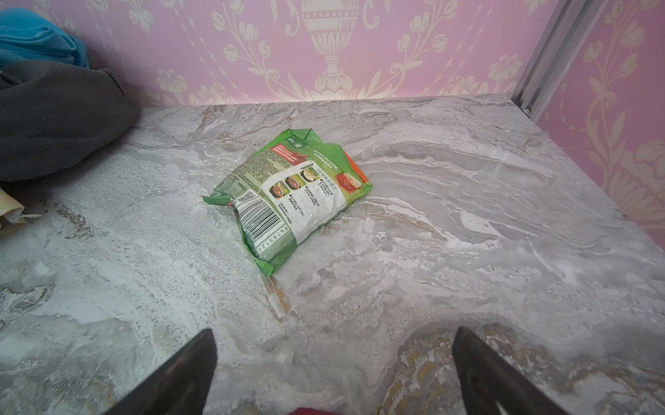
Operator: Checking: how far is the point at (x=300, y=352) from my camera right now? Answer in a sentence.
Robot: Its depth is about 162 mm.
Operator: Checking: how far is the point at (x=442, y=267) from my camera right now? Answer in a sentence.
Robot: Its depth is about 196 mm.
Operator: Checking: how far is the point at (x=83, y=186) from my camera right now? Answer in a sentence.
Robot: Its depth is about 278 mm.
Operator: Checking: how far is the point at (x=592, y=188) from my camera right now? Answer in a sentence.
Robot: Its depth is about 244 mm.
Operator: Checking: how far is the point at (x=515, y=401) from my camera right now? Answer in a sentence.
Robot: Its depth is about 63 mm.
Operator: Checking: how far is the point at (x=384, y=101) from my camera right now? Answer in a sentence.
Robot: Its depth is about 379 mm.
Operator: Can you tell how far the point at (x=360, y=264) is from the camera? Tell me briefly.
Robot: Around 201 mm.
Operator: What distance separates the point at (x=515, y=401) from the point at (x=592, y=188)? Answer in a sentence.
Robot: The distance is about 290 mm.
